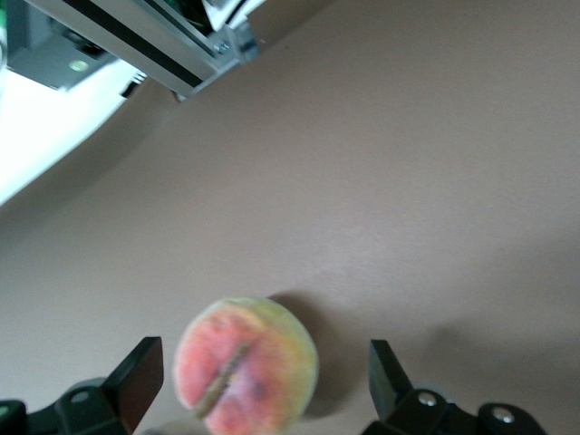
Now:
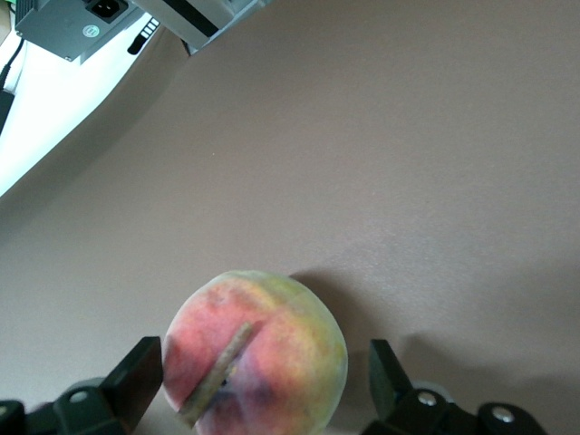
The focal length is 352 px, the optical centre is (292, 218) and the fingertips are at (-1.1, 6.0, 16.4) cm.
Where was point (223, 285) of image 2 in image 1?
[223, 312]
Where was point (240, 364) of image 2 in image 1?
[239, 372]
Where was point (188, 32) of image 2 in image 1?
[177, 85]
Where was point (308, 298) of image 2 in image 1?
[288, 319]
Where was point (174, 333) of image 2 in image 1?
[186, 350]
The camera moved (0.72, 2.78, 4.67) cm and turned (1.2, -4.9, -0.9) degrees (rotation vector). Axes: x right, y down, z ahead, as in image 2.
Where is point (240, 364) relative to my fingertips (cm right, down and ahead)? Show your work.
Match in image 1: (239, 372)
Lens distortion: small
Without the rotation = (239, 372) rotated by (-1.2, 4.9, 0.9) degrees = (267, 379)
Parallax in x = 267 − 240 = 27 px
Pixels from centre = 267 − 292 = -25 px
Depth = (focal length × move right − pixels from centre × move ahead) ÷ parallax = (352 × 0.72 − (-25) × 4.67) ÷ 27 = (253.44 − (-116.75)) ÷ 27 = 370.19 ÷ 27 = 13.7 cm
Right of the camera = (x − centre x) × depth ÷ focal length = (240 − 292) × 13.7 ÷ 352 = -2.0 cm
Down from the camera = (y − centre y) × depth ÷ focal length = (364 − 218) × 13.7 ÷ 352 = 5.7 cm
Offset = (right, down, depth) − fingertips = (-2.0, 5.7, 13.7) − (-1.1, 6.0, 16.4) = (-0.9, -0.3, -2.7) cm
Would the fingertips close on that exact spot? maybe
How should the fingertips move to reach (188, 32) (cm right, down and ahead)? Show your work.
Match in image 1: (177, 85)
Lens distortion: small
Without the rotation = (177, 85) rotated by (-1.2, 4.9, 0.9) degrees = (212, 95)
Parallax in y = 95 − 32 = 63 px
Pixels from centre = 95 − 218 = -123 px
Depth = (focal length × move down − pixels from centre × move ahead) ÷ parallax = (352 × 2.78 − (-123) × 4.67) ÷ 63 = (978.56 − (-574.41)) ÷ 63 = 1552.97 ÷ 63 = 24.7 cm
Right of the camera ≈ -7.4 cm
Down from the camera ≈ -13.3 cm
Offset = (right, down, depth) − fingertips = (-7.4, -13.3, 24.7) − (-1.1, 6.0, 16.4) = (-6.3, -19.3, 8.3) cm
Would the fingertips close on that exact spot? no
